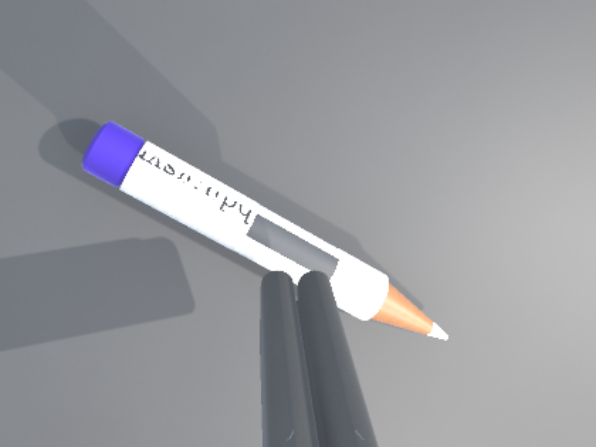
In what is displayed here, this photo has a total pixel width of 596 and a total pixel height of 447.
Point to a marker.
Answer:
(246,226)

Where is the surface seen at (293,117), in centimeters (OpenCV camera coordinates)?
(-0.1, -2.7, 13.7)

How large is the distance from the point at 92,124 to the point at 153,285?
0.04 metres

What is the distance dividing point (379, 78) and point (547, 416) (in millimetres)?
108

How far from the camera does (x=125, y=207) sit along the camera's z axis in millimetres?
129

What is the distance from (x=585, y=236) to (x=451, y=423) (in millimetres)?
65

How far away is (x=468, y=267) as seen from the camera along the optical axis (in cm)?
15.3

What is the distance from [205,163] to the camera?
13.3cm

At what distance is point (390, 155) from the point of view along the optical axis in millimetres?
144

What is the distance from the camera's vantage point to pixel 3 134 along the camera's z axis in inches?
4.76

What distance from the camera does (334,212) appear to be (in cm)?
14.2

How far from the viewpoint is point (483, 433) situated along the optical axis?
15.9 centimetres

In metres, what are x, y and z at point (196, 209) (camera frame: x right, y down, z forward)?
(-0.023, -0.003, 0.121)

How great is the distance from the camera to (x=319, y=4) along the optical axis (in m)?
0.14
